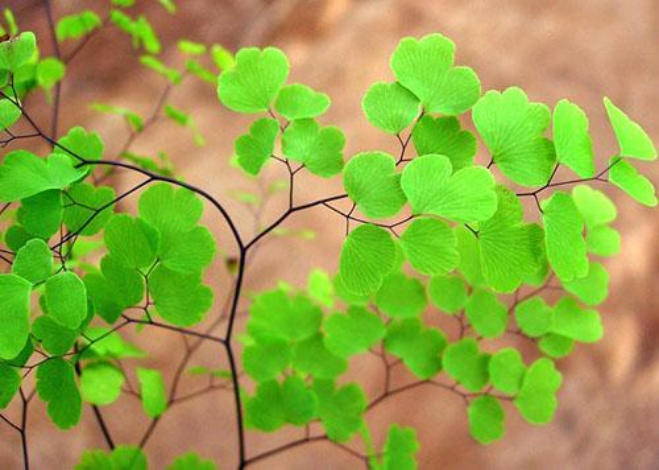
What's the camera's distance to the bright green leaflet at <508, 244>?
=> 16.9 centimetres
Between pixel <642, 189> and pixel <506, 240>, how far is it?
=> 2.2 centimetres
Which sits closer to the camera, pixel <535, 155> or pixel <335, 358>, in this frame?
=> pixel <535, 155>
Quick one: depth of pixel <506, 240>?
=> 16.9 centimetres
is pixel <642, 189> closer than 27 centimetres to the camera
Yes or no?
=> yes
